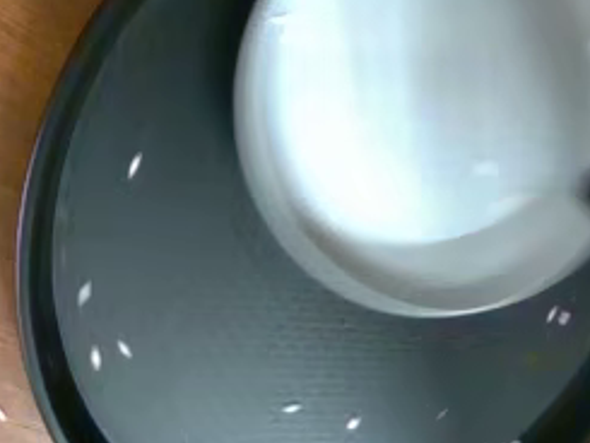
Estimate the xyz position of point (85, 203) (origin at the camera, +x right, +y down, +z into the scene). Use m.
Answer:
(-0.084, -0.007, 0.310)

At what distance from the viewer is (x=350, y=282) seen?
360 millimetres

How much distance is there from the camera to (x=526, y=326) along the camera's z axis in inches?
17.17

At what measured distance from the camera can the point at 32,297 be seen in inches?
11.74

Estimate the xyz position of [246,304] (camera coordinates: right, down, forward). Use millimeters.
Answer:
(-22, 37, 355)

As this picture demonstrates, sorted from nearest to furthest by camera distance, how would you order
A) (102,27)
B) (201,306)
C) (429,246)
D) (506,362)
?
(102,27), (201,306), (429,246), (506,362)

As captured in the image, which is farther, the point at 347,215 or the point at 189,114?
the point at 347,215

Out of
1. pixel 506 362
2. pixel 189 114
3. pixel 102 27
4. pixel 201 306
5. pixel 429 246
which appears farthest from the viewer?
pixel 506 362

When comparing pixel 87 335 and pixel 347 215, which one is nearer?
pixel 87 335

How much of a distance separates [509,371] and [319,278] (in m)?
0.15

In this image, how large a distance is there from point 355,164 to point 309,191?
24mm

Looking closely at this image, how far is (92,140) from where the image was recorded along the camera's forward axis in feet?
0.99

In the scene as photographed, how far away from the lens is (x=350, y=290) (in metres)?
0.36

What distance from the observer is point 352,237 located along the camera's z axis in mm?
358

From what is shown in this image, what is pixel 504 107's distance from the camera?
380 millimetres

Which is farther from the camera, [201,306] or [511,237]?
[511,237]

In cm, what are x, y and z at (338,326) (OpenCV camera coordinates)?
(2.0, 5.0, 38.1)

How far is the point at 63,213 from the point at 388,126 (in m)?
0.15

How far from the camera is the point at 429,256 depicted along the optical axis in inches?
15.02

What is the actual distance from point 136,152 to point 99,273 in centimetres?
5.2

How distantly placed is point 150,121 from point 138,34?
0.114ft

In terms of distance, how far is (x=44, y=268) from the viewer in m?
0.30

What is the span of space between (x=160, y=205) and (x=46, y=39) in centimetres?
8.0
